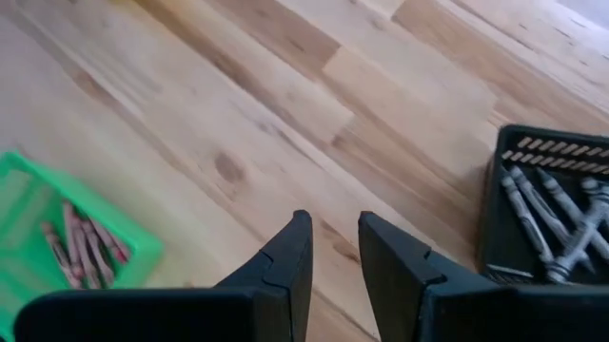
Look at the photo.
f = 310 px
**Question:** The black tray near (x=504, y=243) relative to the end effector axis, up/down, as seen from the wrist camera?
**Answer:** Go 8.0 cm down.

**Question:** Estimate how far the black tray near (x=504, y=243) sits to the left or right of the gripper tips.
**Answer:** It's 13.9 cm to the right.

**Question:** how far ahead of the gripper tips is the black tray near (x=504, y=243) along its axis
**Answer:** I'd say 10.6 cm.

